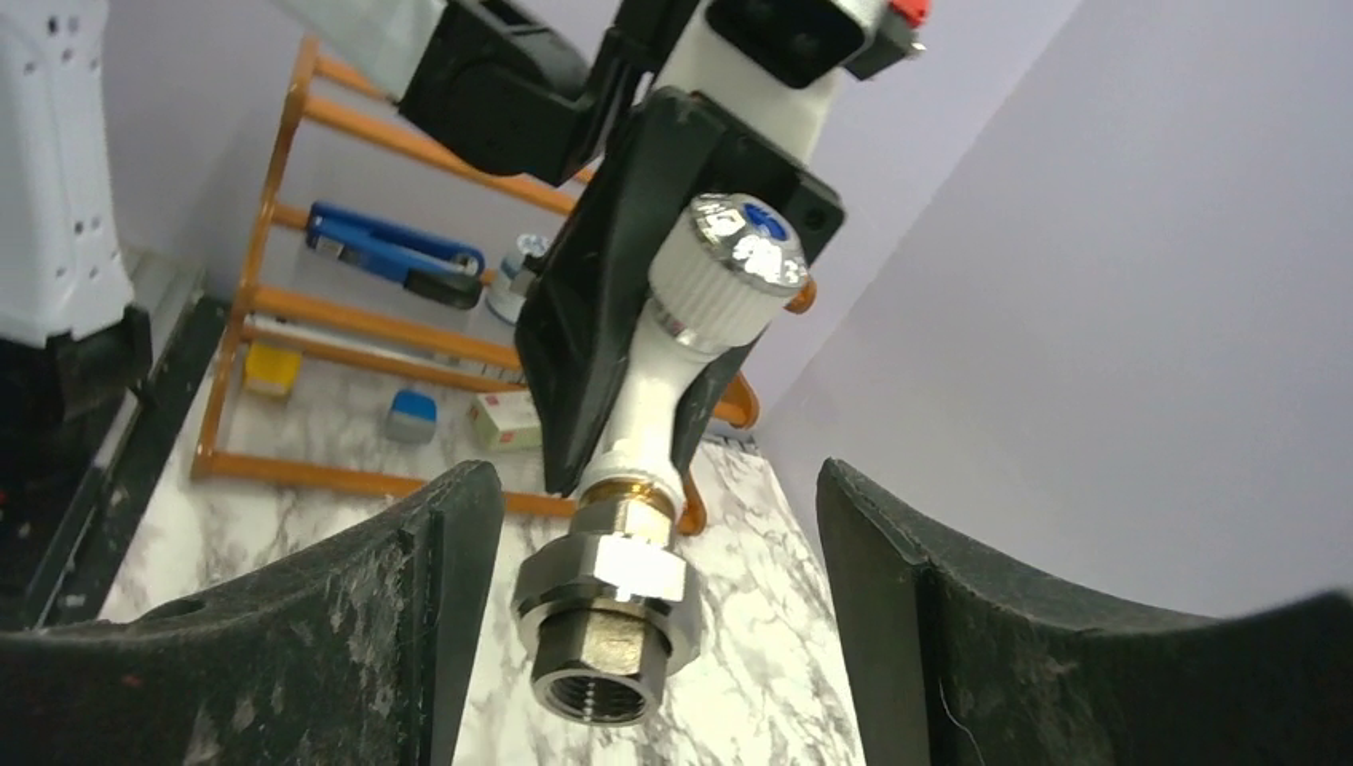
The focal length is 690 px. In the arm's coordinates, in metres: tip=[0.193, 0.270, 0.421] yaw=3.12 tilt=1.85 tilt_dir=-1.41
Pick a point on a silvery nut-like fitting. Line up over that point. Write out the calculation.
Silvery nut-like fitting: at (608, 589)
Going straight down, the gripper lands at: (625, 515)
Error right in the image ≈ -0.003 m
Error up in the image ≈ -0.023 m
Image right, in the arm's axes = (cos(yaw), sin(yaw)) = (cos(3.12), sin(3.12)) = (-1.000, 0.022)
Image up, in the arm's axes = (-sin(yaw), cos(yaw)) = (-0.022, -1.000)
Move = error right * image right + error up * image up = -0.003 * (-1.000, 0.022) + (-0.023) * (-0.022, -1.000) = (0.004, 0.023) m
Target = tip + move = (0.193, 0.270) + (0.004, 0.023) = (0.197, 0.293) m
Distance to move = sqrt(0.004^2 + 0.023^2) = 0.023 m
Lined up before moving (within 0.02 m)? 0.023 >= 0.02, so no
